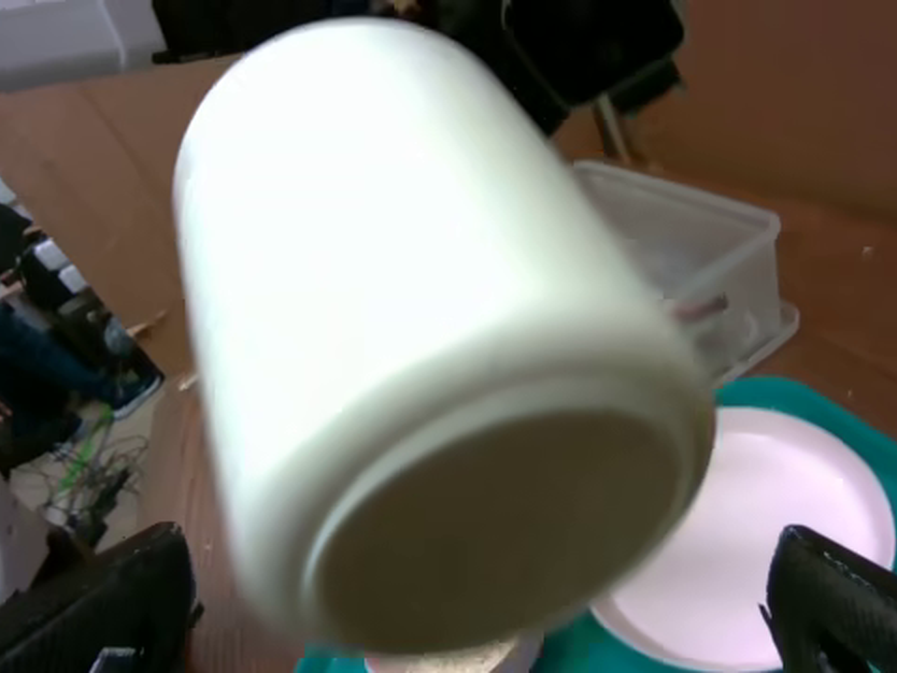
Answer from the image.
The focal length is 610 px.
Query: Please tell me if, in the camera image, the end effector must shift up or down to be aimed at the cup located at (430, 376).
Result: up
